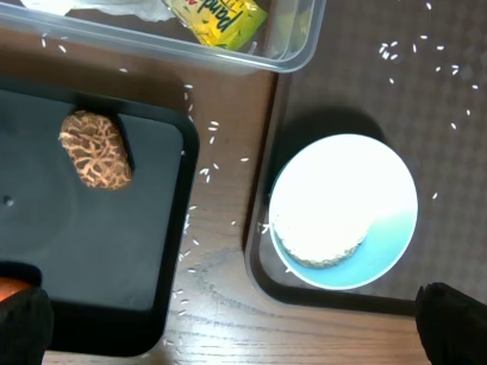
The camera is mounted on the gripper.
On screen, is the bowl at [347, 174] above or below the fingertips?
above

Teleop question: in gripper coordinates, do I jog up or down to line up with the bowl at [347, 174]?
down

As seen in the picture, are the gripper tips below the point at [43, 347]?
no

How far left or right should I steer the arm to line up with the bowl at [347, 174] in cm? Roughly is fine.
9 centimeters right

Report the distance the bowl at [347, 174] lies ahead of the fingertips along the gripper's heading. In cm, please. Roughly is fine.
22 centimeters

